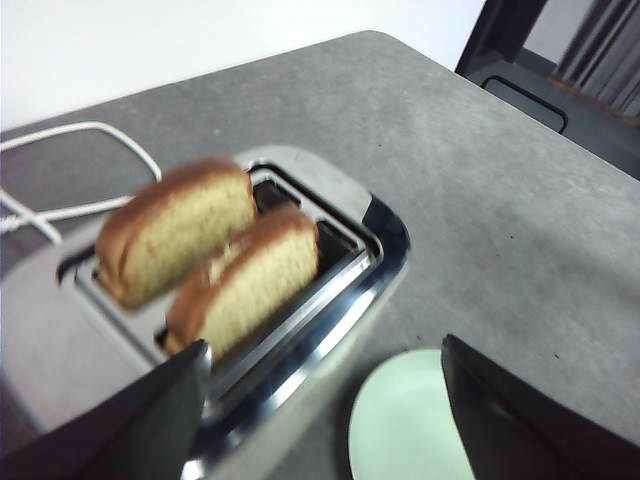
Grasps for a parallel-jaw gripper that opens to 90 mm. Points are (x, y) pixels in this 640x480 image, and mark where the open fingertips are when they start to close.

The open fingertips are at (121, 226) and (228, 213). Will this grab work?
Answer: No

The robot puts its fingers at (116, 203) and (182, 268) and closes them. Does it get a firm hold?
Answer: Yes

